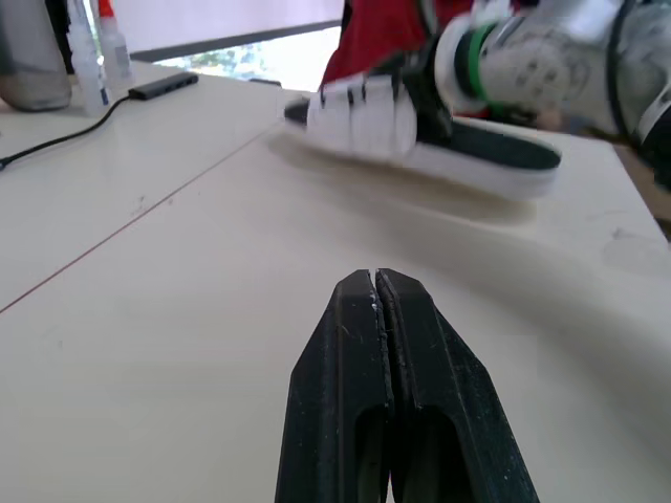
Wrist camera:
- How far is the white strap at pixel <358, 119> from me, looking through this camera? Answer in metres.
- Around 0.347 metres
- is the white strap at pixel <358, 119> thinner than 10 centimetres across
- Yes
